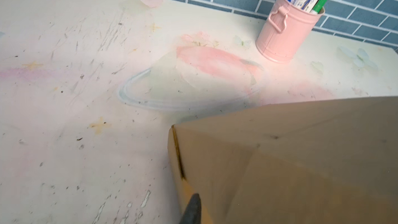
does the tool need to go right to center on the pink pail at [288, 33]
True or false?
True.
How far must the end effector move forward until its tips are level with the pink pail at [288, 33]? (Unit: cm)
32.5 cm forward.
